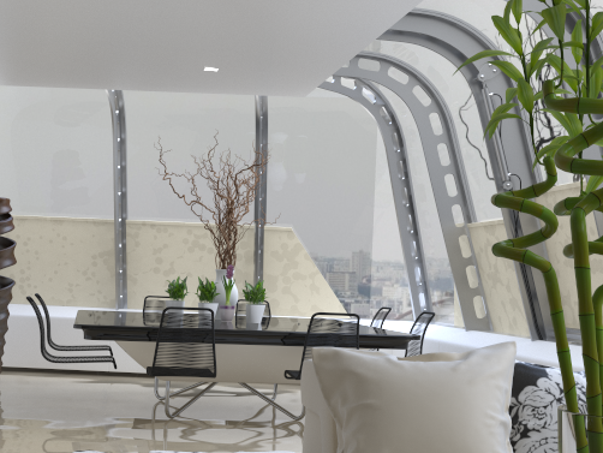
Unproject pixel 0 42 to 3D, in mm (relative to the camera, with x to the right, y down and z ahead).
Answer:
(-2377, -1450, 8542)

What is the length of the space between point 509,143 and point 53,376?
564cm

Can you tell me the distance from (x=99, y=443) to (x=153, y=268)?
5162mm

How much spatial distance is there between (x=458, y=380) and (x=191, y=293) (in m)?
9.27

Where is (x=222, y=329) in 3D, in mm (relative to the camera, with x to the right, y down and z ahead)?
(-550, 725, 7457)

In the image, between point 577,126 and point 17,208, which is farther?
point 17,208

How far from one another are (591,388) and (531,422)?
157 cm

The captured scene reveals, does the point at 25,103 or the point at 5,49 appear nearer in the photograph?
the point at 5,49

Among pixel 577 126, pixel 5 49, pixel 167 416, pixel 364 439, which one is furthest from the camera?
pixel 5 49

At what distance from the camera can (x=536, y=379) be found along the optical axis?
10.1 feet

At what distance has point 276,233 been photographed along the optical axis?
1182cm

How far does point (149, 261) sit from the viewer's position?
11982 mm

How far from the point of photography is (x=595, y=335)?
4.80ft

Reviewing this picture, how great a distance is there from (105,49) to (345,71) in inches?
92.2

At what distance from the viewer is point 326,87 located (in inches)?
416

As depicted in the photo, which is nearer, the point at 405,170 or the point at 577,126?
the point at 577,126

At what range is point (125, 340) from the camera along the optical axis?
7389 mm

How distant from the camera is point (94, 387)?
34.1 feet

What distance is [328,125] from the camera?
37.9 ft

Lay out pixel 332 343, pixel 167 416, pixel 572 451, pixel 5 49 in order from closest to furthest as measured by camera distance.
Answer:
pixel 572 451 < pixel 332 343 < pixel 167 416 < pixel 5 49

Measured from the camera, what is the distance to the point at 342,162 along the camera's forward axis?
38.3ft

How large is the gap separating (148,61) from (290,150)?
9.70 ft

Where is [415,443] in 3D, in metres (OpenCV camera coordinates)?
(0.30, 0.58, 2.82)
